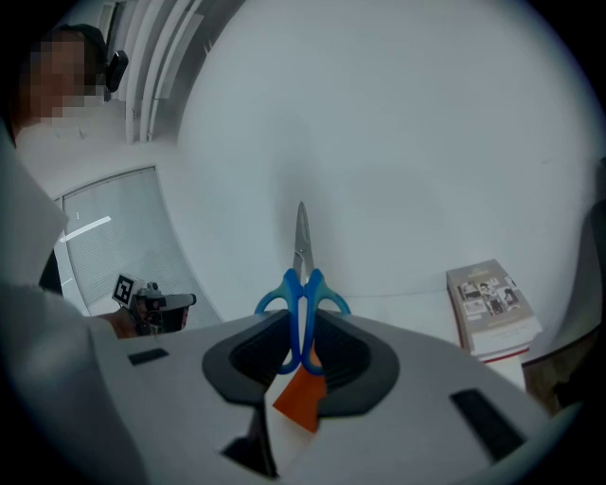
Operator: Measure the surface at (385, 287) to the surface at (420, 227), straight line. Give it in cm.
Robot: Approximately 25.1 cm.
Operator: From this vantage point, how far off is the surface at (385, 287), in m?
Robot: Depth: 0.473 m.
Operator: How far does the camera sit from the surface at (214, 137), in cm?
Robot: It's 69.6 cm away.
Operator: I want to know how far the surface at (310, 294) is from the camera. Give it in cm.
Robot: Its depth is about 10.6 cm.
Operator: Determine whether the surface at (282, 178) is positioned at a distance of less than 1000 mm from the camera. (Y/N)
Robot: Y
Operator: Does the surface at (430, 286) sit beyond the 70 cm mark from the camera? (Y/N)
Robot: N
